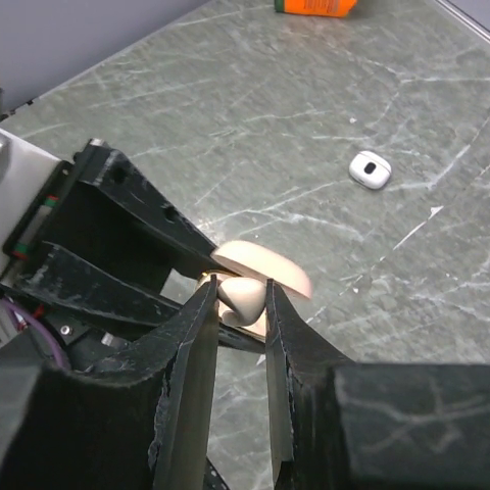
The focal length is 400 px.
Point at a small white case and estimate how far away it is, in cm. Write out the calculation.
Position in the image: (369, 168)
Edge pixels: (354, 159), (387, 181)
Span in pixels = √((387 - 354)² + (181 - 159)²) = 40 px
True span ≈ 5.3 cm
Depth = focal length · true span / span in pixels = 400 · 5.3 / 40 = 53.0 cm
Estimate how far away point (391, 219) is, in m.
0.536
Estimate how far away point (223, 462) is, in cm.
43.1
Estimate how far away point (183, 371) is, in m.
0.077
